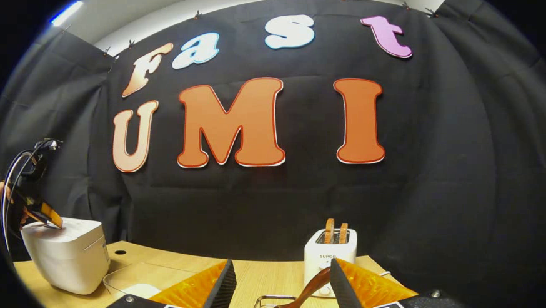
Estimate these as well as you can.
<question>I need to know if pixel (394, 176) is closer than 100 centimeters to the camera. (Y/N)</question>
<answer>Y</answer>
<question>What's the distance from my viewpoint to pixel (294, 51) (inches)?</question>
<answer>about 24.7 inches</answer>
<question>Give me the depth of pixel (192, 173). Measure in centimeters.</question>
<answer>about 63.4 centimeters</answer>
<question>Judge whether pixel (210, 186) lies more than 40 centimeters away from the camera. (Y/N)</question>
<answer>Y</answer>
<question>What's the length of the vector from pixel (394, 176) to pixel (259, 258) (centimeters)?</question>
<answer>about 56.4 centimeters</answer>
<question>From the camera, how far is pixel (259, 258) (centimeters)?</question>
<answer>about 62.0 centimeters</answer>
